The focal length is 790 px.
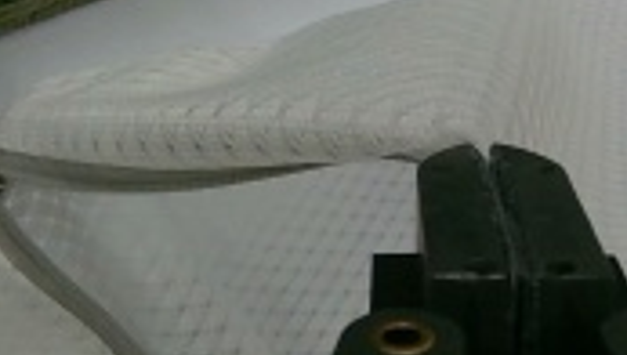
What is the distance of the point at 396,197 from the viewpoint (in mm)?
275

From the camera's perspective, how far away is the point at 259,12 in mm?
324

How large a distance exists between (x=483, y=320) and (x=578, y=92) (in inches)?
9.86

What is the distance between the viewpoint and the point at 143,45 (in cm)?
31.1

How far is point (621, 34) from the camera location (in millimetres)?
328

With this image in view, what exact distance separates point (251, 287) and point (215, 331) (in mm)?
18

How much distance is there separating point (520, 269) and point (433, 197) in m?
0.019

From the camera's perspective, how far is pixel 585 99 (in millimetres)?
305

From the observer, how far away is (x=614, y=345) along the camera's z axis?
6.8 cm

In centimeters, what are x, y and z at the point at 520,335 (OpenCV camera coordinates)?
(2.1, 1.6, 8.0)

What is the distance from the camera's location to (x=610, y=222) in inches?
10.74

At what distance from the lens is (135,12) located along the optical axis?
0.320 metres

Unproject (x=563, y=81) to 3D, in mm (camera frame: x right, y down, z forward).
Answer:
(102, -39, 310)

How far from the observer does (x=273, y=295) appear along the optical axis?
25.2 centimetres

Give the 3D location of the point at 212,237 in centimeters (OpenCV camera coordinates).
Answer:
(-3.2, 1.9, 26.3)
